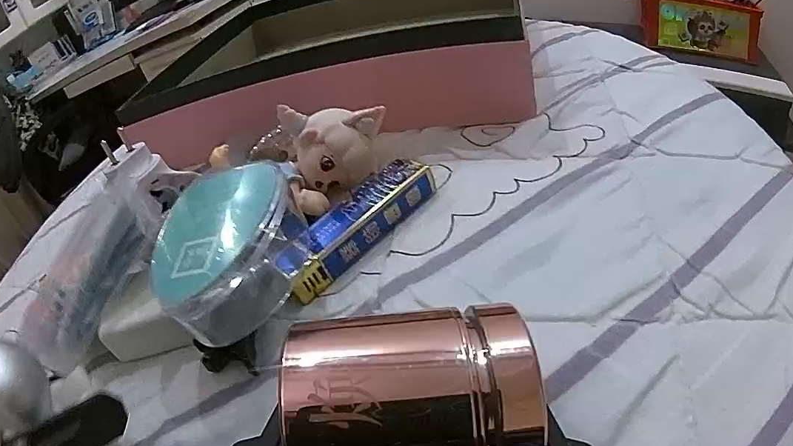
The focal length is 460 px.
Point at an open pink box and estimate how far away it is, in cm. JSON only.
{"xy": [381, 90], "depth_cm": 22.5}
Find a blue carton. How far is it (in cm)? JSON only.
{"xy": [375, 224], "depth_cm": 18.6}
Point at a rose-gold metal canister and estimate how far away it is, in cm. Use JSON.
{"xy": [410, 408], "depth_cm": 8.8}
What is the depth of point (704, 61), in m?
0.851
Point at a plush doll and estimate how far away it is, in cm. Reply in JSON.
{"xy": [337, 150], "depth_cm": 19.5}
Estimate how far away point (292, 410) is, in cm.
8.7
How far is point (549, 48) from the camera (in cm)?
28.1
